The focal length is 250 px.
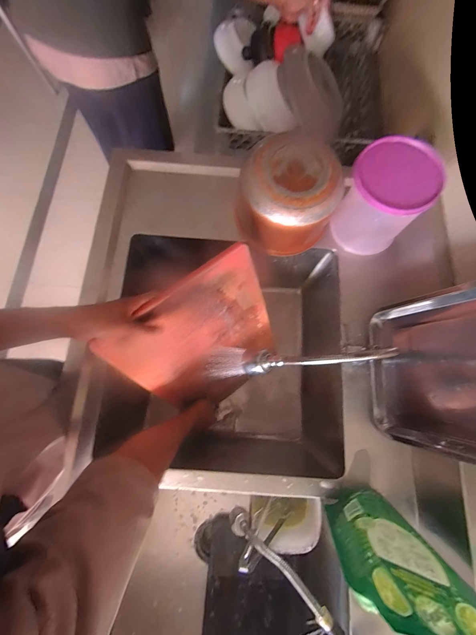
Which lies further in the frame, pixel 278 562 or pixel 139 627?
pixel 139 627

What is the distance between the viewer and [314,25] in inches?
28.07

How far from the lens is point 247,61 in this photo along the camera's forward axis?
27.63 inches

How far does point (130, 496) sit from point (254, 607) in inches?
28.39

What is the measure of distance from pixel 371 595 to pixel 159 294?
48.5cm

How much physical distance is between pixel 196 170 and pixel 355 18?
0.787 m

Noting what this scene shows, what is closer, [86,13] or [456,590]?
[456,590]

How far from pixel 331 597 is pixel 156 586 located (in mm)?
491

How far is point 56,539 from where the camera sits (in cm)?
23.4

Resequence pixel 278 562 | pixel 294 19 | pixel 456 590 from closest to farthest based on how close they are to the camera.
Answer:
pixel 456 590, pixel 278 562, pixel 294 19

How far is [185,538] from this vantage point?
27.59 inches

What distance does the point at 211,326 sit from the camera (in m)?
0.534

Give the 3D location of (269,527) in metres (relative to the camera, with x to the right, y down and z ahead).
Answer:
(0.078, 0.516, 0.608)

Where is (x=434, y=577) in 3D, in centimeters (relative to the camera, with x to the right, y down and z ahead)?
(26.0, 34.3, 32.7)

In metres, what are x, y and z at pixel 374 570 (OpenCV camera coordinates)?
(0.171, 0.316, 0.309)

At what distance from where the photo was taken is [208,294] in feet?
1.562

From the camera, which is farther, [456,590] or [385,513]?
[385,513]

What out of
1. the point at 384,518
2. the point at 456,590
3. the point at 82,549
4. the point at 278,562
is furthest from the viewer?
the point at 278,562

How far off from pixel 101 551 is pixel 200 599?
656mm

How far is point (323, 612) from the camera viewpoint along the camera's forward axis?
0.412 metres

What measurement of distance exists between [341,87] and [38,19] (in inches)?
37.43

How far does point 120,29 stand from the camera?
77.5cm

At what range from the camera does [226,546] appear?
0.689 m
